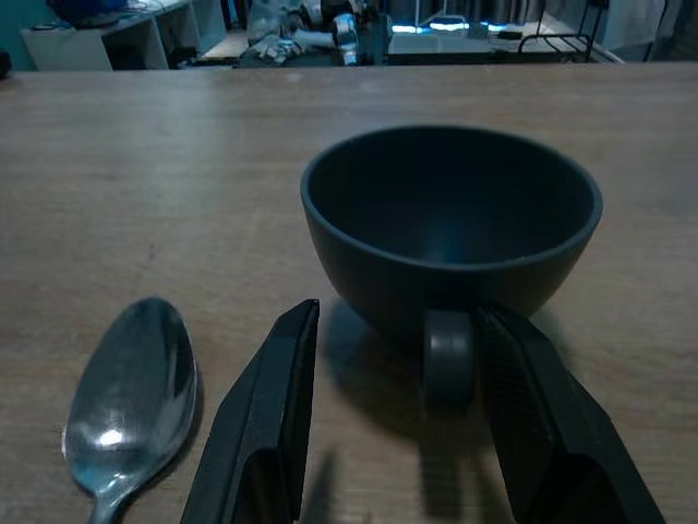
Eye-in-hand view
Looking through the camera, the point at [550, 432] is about 0.067 m away.
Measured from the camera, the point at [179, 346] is 0.152 m away.
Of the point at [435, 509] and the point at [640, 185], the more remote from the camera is the point at [640, 185].
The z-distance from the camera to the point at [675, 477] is 0.125 m.
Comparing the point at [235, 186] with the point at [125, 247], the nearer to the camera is the point at [125, 247].
